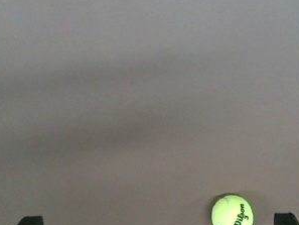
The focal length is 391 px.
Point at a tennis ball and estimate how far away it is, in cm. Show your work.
Position in the image: (231, 218)
Opposite edges: (210, 217), (253, 217)
Span in the image = 253 − 210 = 43 px
True span ≈ 6.8 cm
Distance from the camera = focal length × true span / span in the image = 391 × 6.8 / 43 = 61.8 cm
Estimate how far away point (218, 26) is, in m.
0.618
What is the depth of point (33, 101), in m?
0.647
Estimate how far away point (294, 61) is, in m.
0.628
